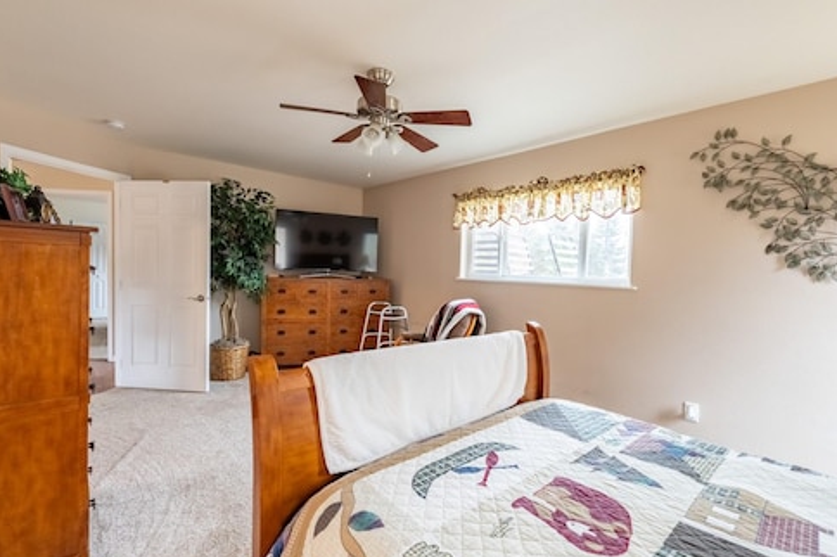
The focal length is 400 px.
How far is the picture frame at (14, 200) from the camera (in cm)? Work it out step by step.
Endpoints: (7, 184), (21, 222)
True size ≈ 14.4 cm
Size in the image = √((21 - 7)² + (222 - 184)²) = 40 px
Distance = focal length × true size / size in the image = 400 × 14.4 / 40 = 144.0 cm
